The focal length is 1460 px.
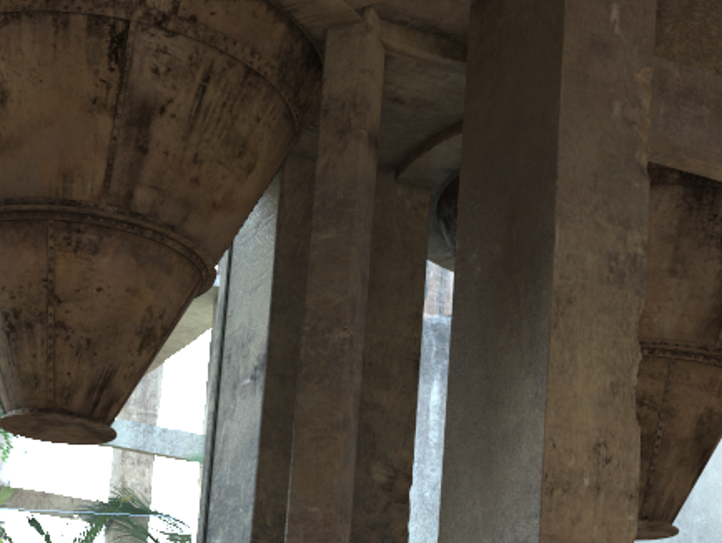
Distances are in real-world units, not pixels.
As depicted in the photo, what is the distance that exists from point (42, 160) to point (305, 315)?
195 centimetres

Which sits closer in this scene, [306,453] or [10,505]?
[306,453]

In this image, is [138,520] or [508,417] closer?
[508,417]

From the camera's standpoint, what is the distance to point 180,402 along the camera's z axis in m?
26.1

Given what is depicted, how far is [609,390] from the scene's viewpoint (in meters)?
8.33

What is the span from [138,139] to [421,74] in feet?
7.73

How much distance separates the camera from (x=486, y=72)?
380 inches

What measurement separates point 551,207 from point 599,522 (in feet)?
5.87

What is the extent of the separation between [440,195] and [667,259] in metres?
2.12

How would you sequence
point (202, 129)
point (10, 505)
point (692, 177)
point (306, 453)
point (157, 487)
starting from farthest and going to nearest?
point (10, 505) > point (157, 487) > point (692, 177) > point (202, 129) > point (306, 453)

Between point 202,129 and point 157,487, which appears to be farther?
point 157,487

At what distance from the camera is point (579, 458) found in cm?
811

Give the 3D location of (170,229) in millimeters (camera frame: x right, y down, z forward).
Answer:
(-1257, -281, 9774)

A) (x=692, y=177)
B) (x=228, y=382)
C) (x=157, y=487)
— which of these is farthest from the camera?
(x=157, y=487)

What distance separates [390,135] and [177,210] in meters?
2.58

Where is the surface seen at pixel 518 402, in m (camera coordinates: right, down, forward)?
(0.88, 0.74, 8.37)

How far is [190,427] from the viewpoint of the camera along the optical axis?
26.4 meters

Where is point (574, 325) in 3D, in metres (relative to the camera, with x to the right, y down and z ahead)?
(1.17, 0.31, 8.35)

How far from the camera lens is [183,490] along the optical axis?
85.1ft

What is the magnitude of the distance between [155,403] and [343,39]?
46.0 metres

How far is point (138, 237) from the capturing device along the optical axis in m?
9.66

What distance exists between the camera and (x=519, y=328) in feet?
28.0

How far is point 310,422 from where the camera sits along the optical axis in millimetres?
9181
